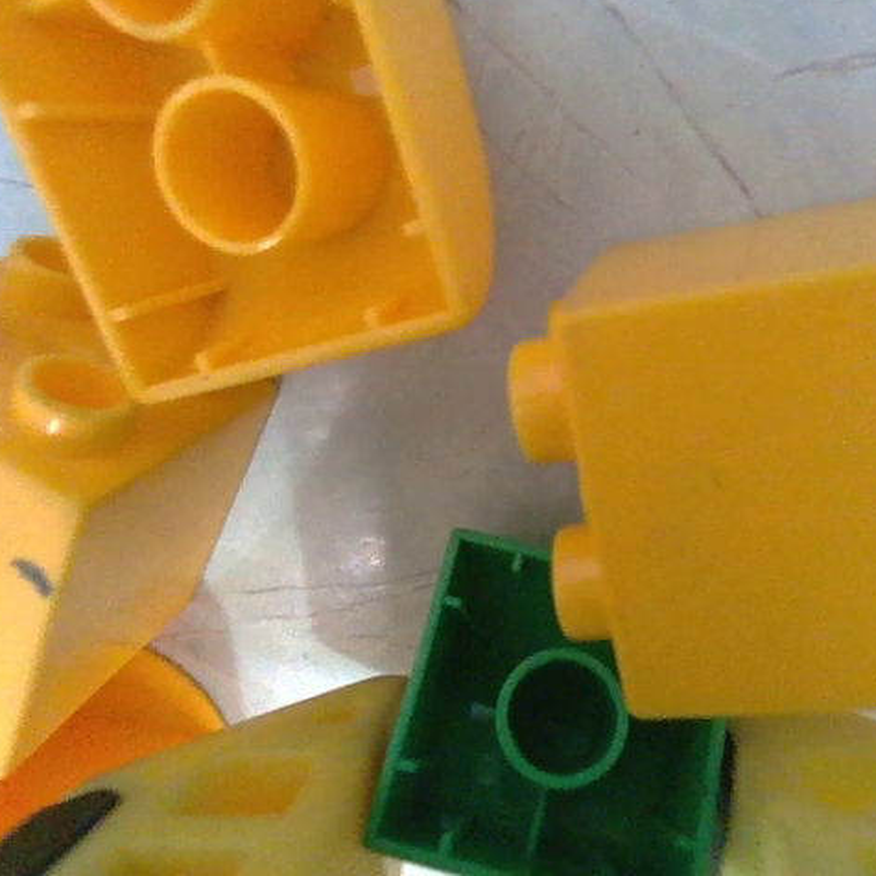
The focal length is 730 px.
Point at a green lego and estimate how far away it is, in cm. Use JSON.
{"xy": [513, 810], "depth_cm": 8.3}
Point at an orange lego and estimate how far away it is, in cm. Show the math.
Position in the image: (255, 161)
Opposite edges: (45, 202), (467, 96)
Size in the image = √((467 - 45)² + (202 - 96)²) = 435 px
Actual size ≈ 3.5 cm
Depth = focal length · actual size / size in the image = 730 · 3.5 / 435 = 5.9 cm
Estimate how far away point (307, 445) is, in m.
0.088
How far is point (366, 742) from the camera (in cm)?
7.2
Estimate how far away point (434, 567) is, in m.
0.091
